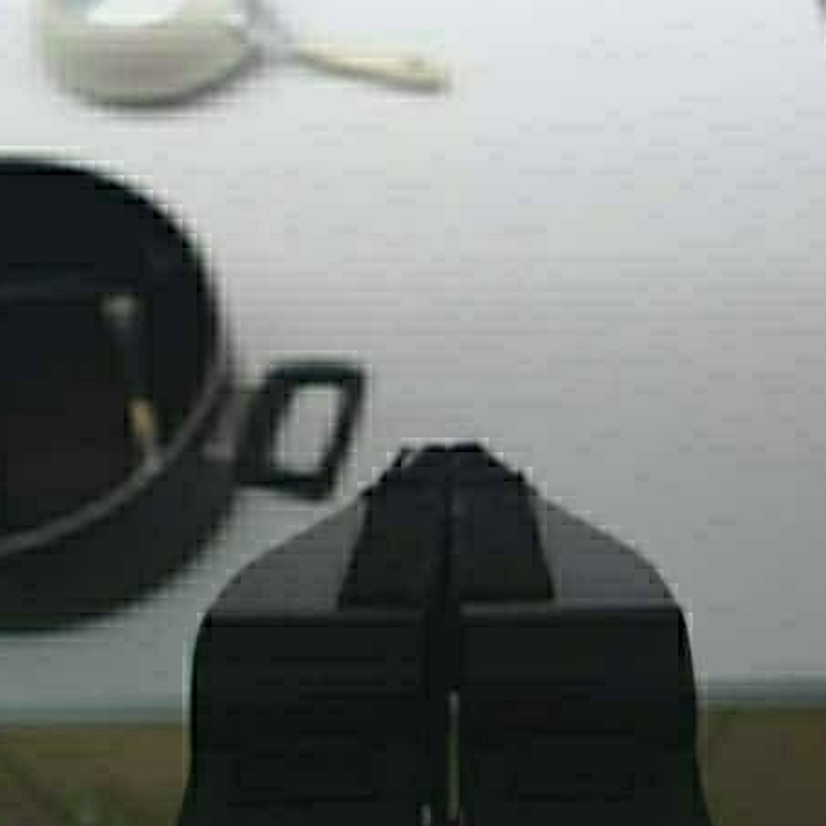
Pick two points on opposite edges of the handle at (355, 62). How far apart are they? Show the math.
Physical size ≈ 10.2 cm
Opposite edges: (292, 52), (446, 77)
Size in the image = √((446 − 292)² + (77 − 52)²) = 156 px
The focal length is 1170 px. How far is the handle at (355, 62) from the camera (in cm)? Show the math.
Depth = focal length × physical size / size in the image = 1170 × 10.2 / 156 = 76.5 cm
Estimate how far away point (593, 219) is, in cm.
70.4
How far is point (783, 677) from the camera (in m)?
0.57
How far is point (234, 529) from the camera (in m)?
0.58
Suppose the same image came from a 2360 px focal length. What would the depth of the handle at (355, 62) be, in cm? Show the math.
Depth = focal length × physical size / size in the image = 2360 × 10.2 / 156 = 154.3 cm
